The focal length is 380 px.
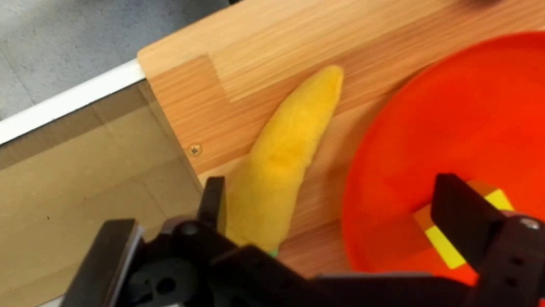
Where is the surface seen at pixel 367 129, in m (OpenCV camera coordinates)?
(0.057, -0.015, 0.231)

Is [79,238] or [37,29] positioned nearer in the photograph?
[79,238]

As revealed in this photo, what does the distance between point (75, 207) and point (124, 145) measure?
0.075m

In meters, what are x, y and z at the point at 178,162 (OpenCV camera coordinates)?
(-0.081, 0.008, 0.326)

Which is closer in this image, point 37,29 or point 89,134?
point 89,134

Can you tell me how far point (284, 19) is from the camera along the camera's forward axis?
0.209 meters

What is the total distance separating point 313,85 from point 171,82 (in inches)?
3.18

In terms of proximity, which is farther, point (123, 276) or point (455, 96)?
point (455, 96)

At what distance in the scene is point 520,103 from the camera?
227mm

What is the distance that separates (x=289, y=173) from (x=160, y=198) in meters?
0.161

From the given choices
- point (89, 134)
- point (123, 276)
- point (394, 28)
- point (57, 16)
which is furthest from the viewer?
point (57, 16)

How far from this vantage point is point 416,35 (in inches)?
8.44

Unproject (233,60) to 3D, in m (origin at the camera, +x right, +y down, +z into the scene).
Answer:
(-0.022, -0.053, 0.215)

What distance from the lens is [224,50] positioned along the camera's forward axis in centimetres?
21.3

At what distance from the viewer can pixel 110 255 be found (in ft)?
0.326

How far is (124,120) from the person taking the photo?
31.0 cm

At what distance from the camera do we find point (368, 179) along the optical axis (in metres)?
0.236

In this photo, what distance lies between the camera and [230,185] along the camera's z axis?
0.778 ft

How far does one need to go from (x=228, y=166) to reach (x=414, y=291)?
0.155 meters

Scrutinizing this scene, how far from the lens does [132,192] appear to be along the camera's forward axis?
0.333 metres

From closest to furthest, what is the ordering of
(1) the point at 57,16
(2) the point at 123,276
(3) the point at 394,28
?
1. (2) the point at 123,276
2. (3) the point at 394,28
3. (1) the point at 57,16

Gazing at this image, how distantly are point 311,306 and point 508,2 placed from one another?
213 millimetres

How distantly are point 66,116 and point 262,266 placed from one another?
0.691 feet
